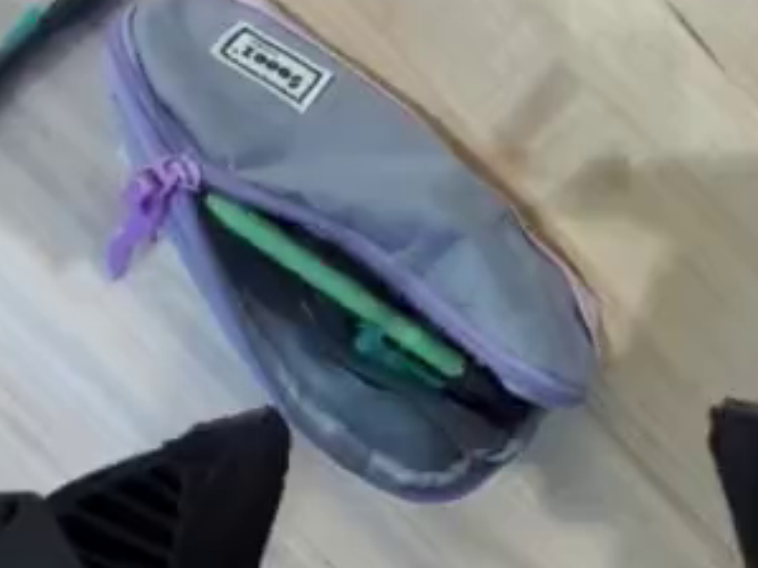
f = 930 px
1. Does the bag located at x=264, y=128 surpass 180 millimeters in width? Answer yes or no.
No.
